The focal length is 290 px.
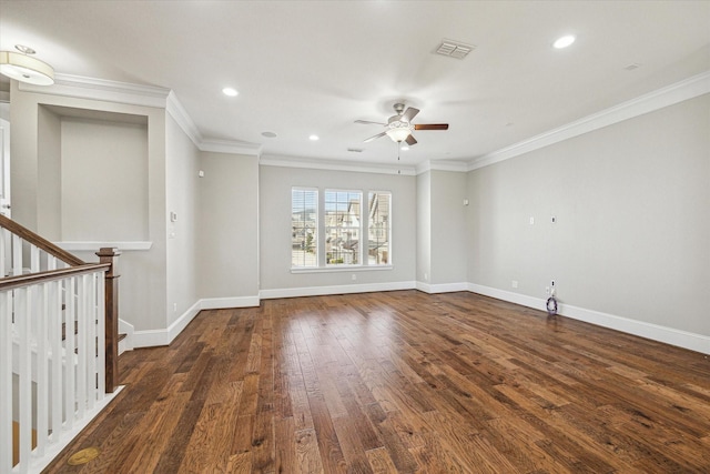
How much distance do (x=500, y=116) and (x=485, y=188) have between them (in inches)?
89.6

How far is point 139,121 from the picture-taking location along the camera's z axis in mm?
3385

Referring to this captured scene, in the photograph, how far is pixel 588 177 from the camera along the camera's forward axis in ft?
13.5

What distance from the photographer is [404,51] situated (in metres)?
2.58

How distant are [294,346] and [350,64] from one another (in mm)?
2995

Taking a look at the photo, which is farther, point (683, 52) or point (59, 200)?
point (59, 200)

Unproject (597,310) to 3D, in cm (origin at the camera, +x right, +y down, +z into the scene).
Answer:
(335, 101, 402)

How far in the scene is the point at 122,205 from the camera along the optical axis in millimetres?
3381

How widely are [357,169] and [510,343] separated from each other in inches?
175

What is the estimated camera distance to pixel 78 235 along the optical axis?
327 cm

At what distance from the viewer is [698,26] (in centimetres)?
226

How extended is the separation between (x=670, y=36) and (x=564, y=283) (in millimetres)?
3205

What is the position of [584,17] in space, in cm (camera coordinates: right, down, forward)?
(170, -163, 216)

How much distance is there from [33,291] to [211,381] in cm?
161

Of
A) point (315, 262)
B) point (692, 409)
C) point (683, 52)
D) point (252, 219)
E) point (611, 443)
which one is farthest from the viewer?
point (315, 262)

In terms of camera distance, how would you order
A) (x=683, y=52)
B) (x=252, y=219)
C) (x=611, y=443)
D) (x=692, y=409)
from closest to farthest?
(x=611, y=443)
(x=692, y=409)
(x=683, y=52)
(x=252, y=219)

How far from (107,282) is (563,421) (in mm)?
3477

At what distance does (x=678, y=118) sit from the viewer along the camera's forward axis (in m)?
3.22

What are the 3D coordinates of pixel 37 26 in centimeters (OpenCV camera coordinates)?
(-249, -165, 228)

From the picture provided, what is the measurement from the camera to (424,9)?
2098mm

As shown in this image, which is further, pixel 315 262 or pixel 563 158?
pixel 315 262

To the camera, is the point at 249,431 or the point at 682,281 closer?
the point at 249,431

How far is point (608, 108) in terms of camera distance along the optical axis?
3.77 meters
